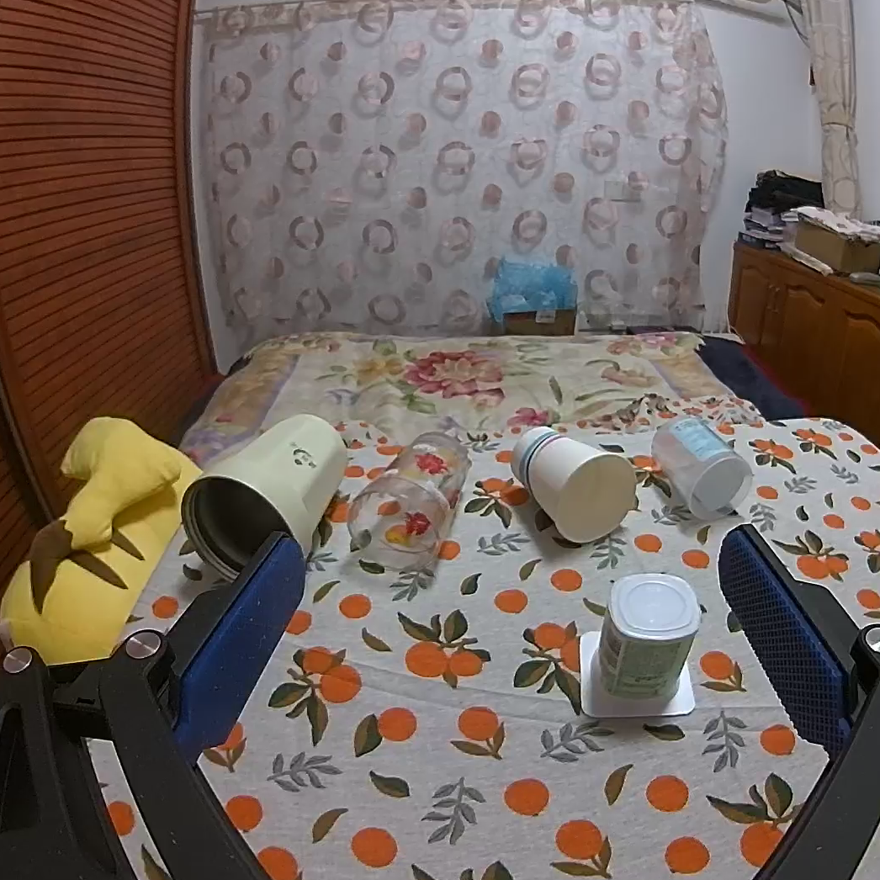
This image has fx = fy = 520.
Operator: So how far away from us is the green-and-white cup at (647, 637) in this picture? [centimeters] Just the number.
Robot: 21.5
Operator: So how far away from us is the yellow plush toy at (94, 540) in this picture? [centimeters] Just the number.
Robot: 40.6
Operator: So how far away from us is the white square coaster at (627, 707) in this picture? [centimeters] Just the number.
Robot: 23.6
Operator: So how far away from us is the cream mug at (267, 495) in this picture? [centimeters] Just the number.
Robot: 28.1
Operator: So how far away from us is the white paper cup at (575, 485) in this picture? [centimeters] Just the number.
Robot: 34.5
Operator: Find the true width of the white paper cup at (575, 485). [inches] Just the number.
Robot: 2.6
